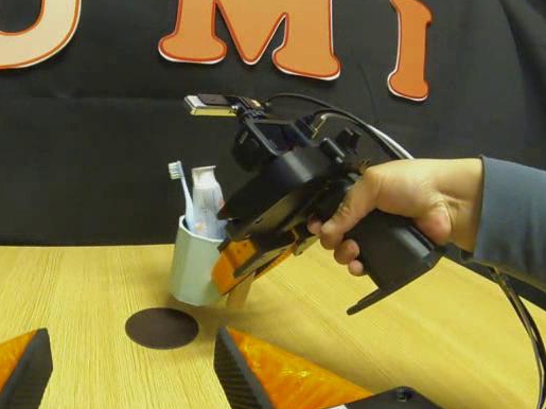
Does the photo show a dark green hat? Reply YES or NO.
NO

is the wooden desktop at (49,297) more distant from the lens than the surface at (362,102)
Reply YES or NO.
NO

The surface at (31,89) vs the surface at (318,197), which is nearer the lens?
The surface at (318,197)

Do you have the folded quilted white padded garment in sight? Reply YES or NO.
NO

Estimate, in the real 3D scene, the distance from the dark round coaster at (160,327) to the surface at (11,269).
11.3 inches

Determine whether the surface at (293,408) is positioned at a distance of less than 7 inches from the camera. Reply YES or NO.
YES

